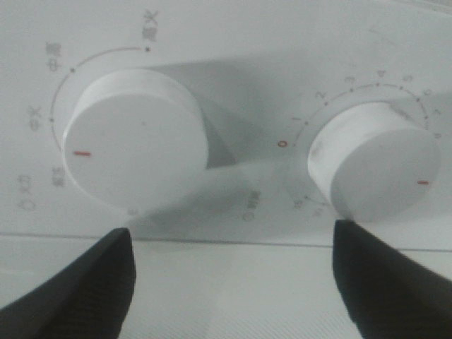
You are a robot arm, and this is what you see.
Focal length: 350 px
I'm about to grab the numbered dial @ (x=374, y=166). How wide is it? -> The width across the numbered dial @ (x=374, y=166) works out to 3.4 cm.
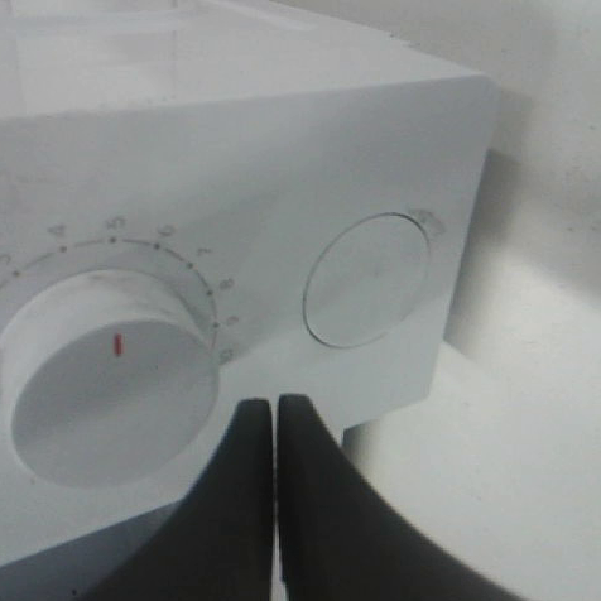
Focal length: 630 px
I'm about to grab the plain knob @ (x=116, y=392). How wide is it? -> The width across the plain knob @ (x=116, y=392) works out to 3.3 cm.
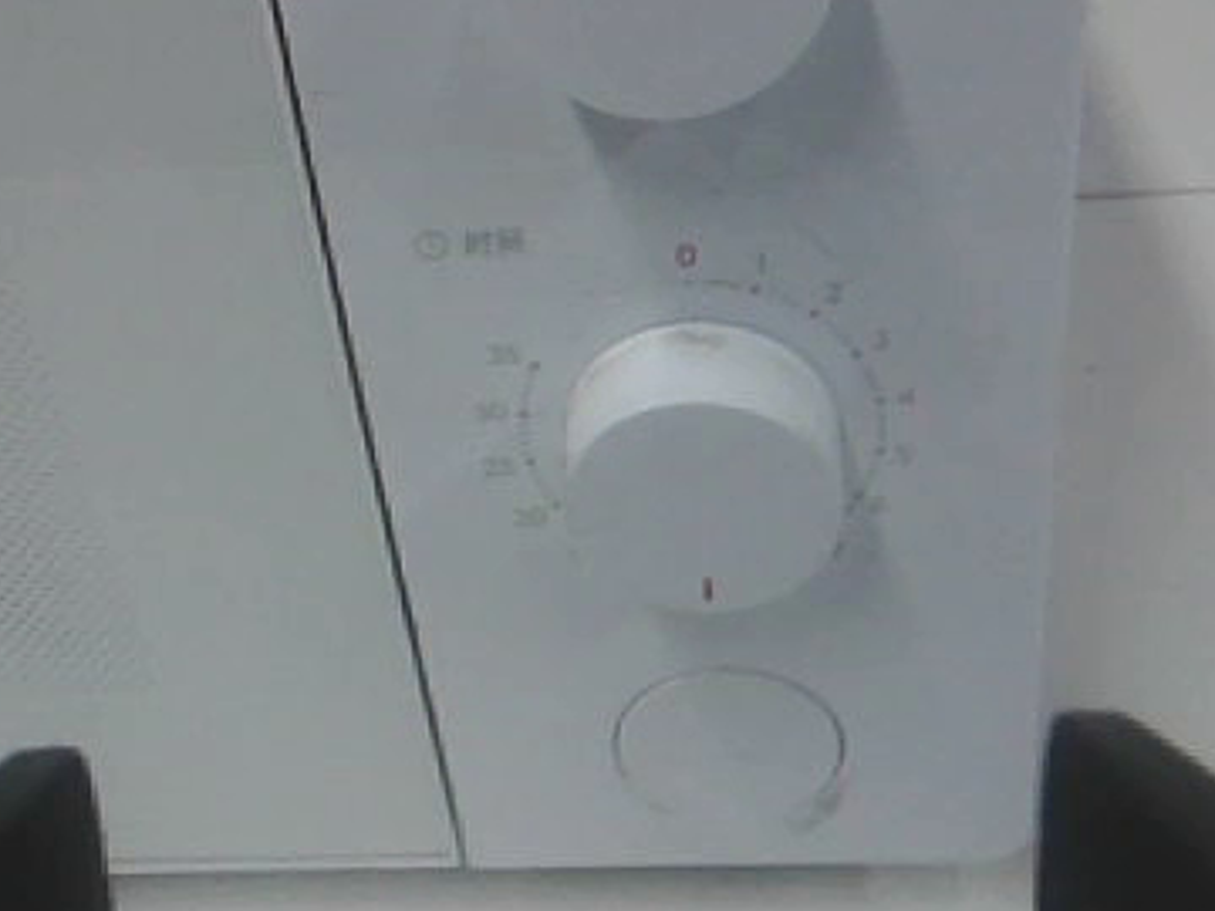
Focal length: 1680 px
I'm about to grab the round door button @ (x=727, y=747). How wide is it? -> The width across the round door button @ (x=727, y=747) works out to 3.5 cm.
